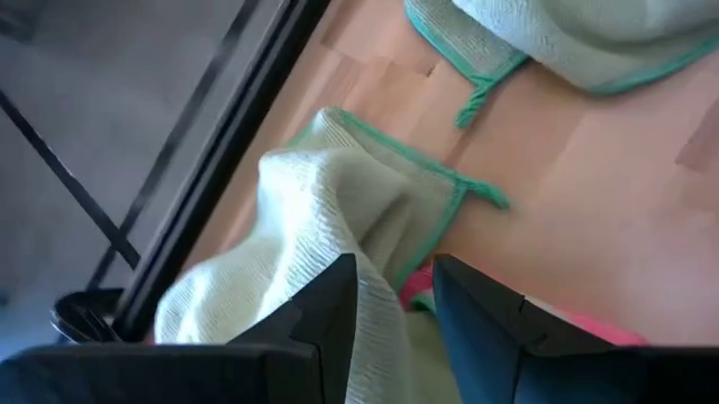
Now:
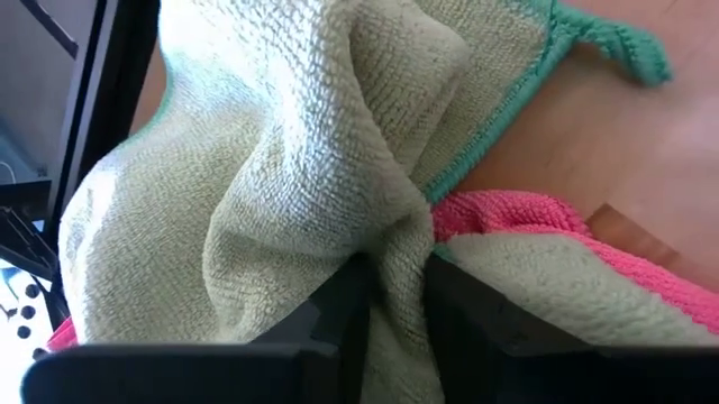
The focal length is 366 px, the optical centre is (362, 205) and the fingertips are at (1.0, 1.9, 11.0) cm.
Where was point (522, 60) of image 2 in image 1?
[446, 198]
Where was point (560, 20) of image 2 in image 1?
[458, 181]
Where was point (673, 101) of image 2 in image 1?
[513, 217]
